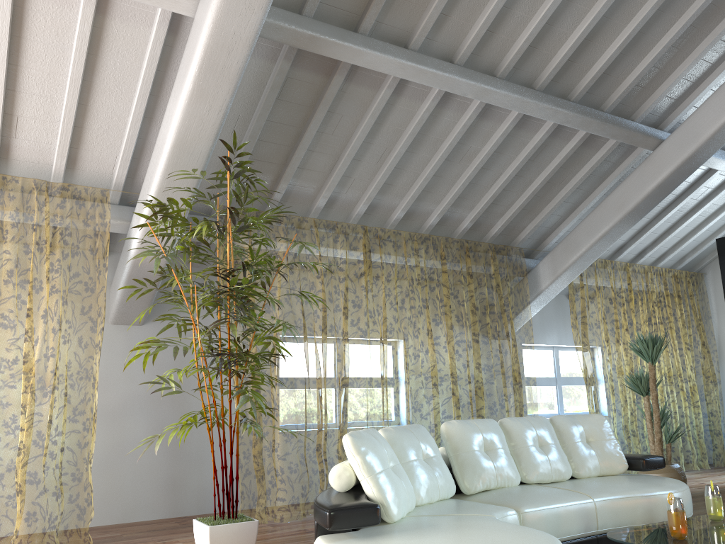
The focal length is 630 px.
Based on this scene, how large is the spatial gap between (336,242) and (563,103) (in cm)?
624

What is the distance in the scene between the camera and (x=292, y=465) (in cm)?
988

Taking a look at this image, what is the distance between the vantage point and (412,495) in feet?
10.1

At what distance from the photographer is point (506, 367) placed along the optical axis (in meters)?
11.4

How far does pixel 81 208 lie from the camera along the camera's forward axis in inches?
431

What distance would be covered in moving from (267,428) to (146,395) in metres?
5.07

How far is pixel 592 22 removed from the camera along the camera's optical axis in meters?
4.79

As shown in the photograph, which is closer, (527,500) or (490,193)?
(527,500)

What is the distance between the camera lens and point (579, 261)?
6.66m

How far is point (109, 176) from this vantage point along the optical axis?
4875mm

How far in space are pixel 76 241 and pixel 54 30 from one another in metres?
7.90

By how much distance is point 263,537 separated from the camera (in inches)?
176

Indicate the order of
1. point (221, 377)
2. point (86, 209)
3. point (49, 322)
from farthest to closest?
point (86, 209) → point (49, 322) → point (221, 377)

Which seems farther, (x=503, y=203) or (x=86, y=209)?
(x=86, y=209)

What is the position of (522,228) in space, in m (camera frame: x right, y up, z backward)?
(1.76, 0.48, -6.93)

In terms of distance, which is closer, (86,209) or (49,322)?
(49,322)

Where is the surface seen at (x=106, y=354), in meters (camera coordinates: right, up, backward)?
(-2.19, -0.71, -5.38)

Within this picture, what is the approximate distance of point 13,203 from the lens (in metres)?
10.8

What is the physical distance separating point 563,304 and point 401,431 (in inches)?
220

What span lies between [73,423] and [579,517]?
30.1 ft

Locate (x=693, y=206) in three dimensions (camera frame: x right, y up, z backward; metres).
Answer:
(3.95, 0.78, -7.49)

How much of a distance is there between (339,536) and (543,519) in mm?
1254

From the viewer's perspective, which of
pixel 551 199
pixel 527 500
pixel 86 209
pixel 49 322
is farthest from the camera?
pixel 86 209
